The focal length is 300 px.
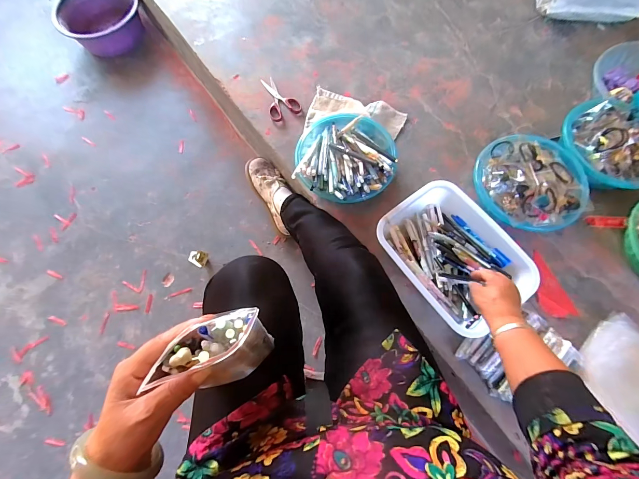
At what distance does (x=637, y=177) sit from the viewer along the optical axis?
0.642 meters

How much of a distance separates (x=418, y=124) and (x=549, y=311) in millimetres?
528

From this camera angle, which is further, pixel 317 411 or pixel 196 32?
pixel 196 32

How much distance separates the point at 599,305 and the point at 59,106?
162.8 cm

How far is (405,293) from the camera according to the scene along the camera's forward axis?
0.661 m

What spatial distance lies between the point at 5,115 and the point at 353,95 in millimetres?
1147

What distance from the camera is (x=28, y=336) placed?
79.0 cm

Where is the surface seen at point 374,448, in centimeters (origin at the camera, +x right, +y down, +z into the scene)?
(4.5, 17.0, 24.8)

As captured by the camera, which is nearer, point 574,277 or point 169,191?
point 574,277

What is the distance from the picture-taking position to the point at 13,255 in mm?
857

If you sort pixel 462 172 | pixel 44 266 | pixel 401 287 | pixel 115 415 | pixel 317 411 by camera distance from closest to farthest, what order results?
pixel 115 415
pixel 317 411
pixel 401 287
pixel 462 172
pixel 44 266

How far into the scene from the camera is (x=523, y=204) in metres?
0.620

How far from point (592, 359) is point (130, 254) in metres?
1.124

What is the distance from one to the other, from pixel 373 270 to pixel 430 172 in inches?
14.83

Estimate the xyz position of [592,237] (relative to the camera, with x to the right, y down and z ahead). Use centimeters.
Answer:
(61.4, -0.5, 68.4)

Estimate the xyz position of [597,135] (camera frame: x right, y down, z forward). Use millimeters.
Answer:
(613, -230, 670)

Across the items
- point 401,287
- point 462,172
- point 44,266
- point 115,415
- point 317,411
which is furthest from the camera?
point 44,266

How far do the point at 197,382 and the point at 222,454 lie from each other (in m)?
0.146

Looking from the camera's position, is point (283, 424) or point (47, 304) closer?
point (283, 424)

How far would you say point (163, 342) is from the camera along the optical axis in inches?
10.30

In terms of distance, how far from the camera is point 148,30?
1098 millimetres

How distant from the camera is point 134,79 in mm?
1082

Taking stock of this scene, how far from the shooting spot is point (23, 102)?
3.365ft
